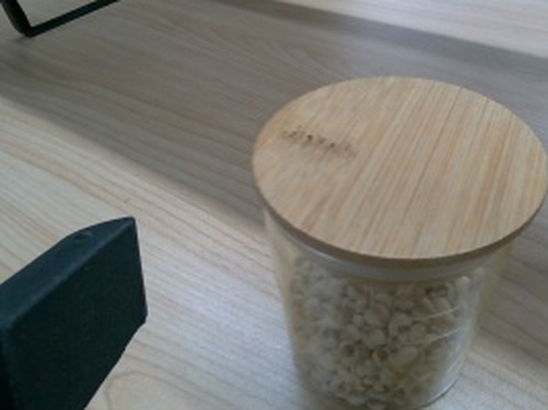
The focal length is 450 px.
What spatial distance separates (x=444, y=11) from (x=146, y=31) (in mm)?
226

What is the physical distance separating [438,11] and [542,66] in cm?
11.0

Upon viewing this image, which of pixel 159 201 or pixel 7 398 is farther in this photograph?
pixel 159 201

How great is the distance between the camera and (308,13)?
13.63 inches

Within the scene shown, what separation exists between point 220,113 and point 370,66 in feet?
0.325

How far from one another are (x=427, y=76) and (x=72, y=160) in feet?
0.655

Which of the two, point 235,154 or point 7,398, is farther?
point 235,154

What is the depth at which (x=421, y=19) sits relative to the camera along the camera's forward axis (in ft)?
1.057

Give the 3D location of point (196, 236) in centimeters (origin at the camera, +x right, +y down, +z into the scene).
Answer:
(-3.2, 1.3, 18.9)

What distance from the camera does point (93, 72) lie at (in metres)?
0.300

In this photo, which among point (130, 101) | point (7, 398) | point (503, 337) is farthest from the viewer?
point (130, 101)

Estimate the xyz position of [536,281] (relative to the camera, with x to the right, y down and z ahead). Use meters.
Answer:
(0.096, 0.028, 0.154)

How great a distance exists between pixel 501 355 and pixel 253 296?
8.8 cm

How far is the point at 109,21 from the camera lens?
367 millimetres

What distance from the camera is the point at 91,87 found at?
0.940 ft

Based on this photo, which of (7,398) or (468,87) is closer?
(7,398)

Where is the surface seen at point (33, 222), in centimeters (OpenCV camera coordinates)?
(-10.7, 0.8, 21.1)

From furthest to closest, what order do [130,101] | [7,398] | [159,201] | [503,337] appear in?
[130,101]
[159,201]
[503,337]
[7,398]

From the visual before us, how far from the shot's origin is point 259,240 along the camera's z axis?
0.184m

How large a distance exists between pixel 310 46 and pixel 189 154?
130mm

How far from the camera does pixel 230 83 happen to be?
10.66 inches

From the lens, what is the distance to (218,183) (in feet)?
0.687

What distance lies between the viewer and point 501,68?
25.6cm
